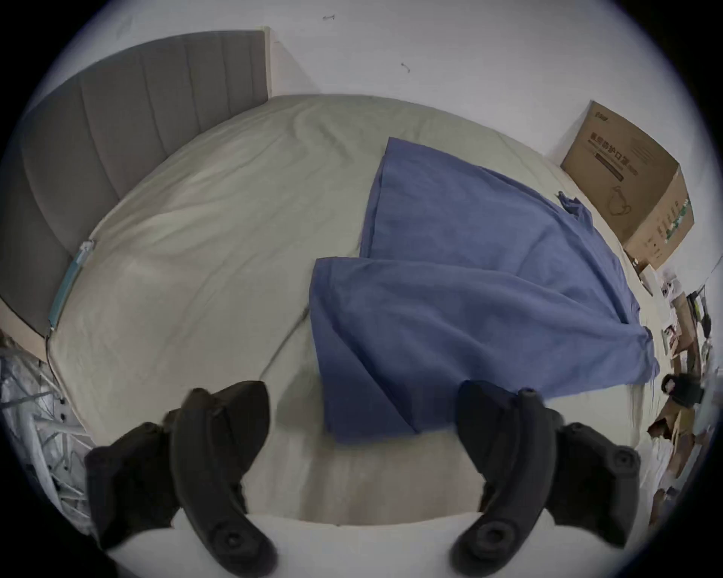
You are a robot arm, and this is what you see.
What's the camera's distance to the spot at x=415, y=135?

36.9 centimeters

Could you estimate how far the spot at x=493, y=123 is from the camera?

65.4 centimeters

Is the camera closer to the spot at x=472, y=130 than to the spot at x=199, y=247? Reply YES or NO.

NO

distance from camera to the spot at x=209, y=327?

12.7 centimeters

What is the distance between the camera and the spot at x=446, y=322?

16.7 centimeters

